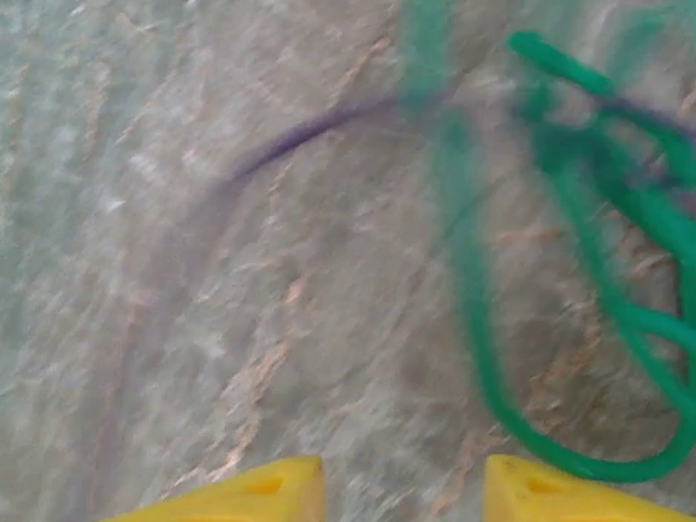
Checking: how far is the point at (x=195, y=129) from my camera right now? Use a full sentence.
From the lens, the point at (x=195, y=129) is about 129 millimeters away.

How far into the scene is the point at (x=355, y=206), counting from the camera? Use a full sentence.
Relative to the camera, the point at (x=355, y=206) sits at a depth of 114 millimeters.

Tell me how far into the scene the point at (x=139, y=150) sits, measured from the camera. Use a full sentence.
The camera is separated from the point at (x=139, y=150) by 136 millimeters.

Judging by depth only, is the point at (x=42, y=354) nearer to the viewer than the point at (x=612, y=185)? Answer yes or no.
no

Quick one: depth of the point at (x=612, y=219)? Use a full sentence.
The picture puts the point at (x=612, y=219) at a depth of 93 millimeters.

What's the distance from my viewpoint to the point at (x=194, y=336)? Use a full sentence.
The distance from the camera to the point at (x=194, y=336) is 135 millimeters.

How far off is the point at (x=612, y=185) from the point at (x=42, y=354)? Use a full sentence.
The distance of the point at (x=42, y=354) from the point at (x=612, y=185) is about 144 millimeters.

